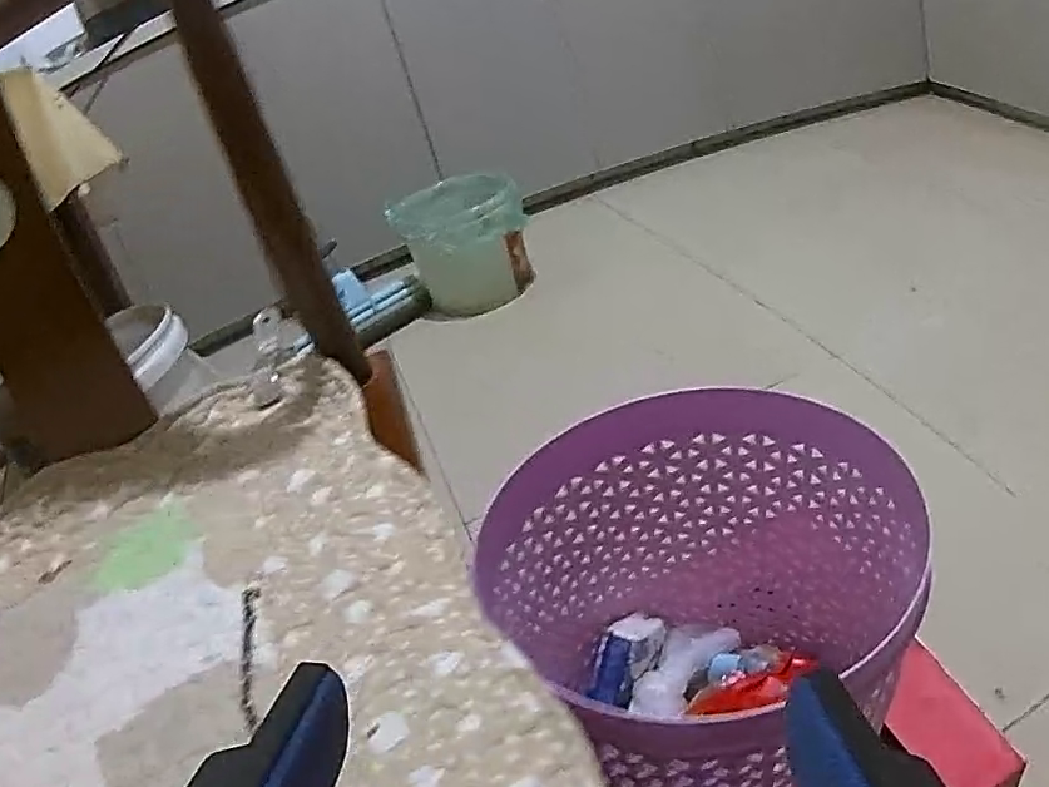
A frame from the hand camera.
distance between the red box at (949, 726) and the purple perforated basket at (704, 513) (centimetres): 24.3
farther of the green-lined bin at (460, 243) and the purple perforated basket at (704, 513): green-lined bin
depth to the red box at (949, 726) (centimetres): 47.3
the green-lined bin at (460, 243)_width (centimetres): 23.9
